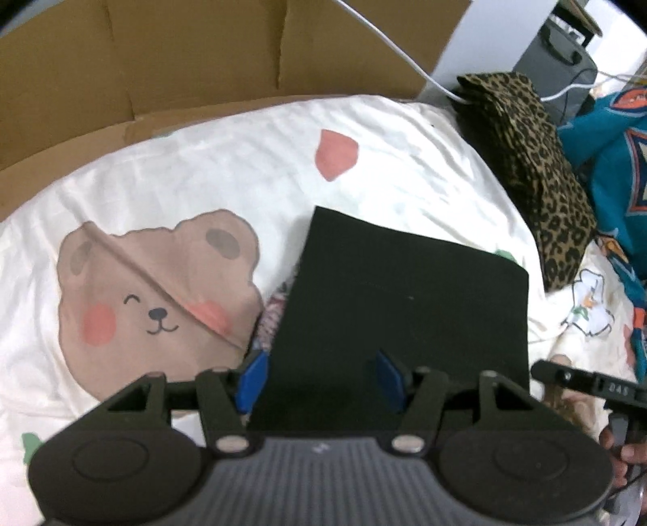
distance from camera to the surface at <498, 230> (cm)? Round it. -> 31 cm
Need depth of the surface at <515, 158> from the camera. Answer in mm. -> 307 mm
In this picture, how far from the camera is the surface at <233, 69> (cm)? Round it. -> 31 cm
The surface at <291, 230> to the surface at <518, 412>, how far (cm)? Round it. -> 22 cm
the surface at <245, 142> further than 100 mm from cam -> yes
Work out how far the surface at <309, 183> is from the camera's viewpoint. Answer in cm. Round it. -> 28 cm
